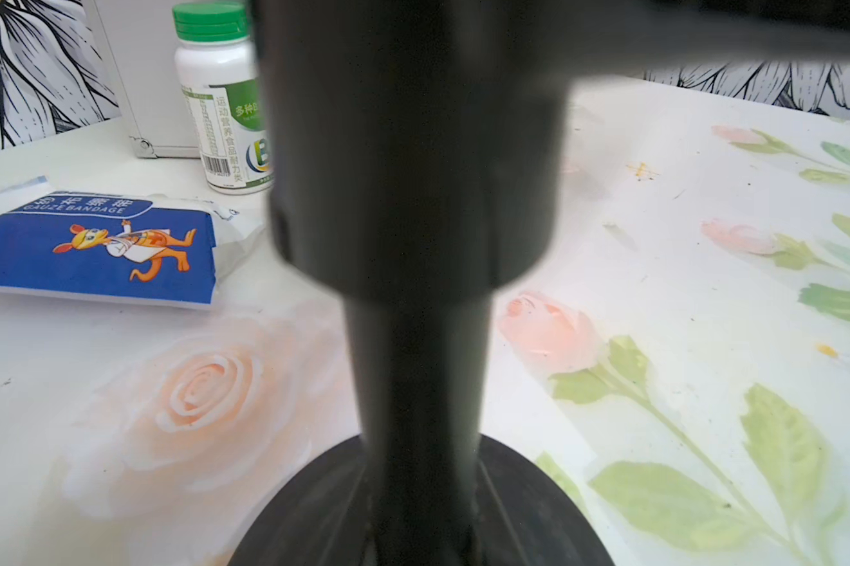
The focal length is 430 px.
> What's the approach distance from the fingertips to the blue gauze packet? Use a full sentence.
Along the gripper's pointing direction, the blue gauze packet lies ahead of the fingertips by 4.3 inches.
> What's the approach distance from the fingertips to the green-capped bottle? Use a full sentence.
Along the gripper's pointing direction, the green-capped bottle lies ahead of the fingertips by 8.3 inches.
> Does the blue gauze packet appear on the left or right relative to the tool tip? Use a full sentence.
Measured against the claw, the blue gauze packet lies left.
> Which way to the green-capped bottle from the tool tip, left or right? Use a full sentence.
To grasp the green-capped bottle, the jaws have to slide left.
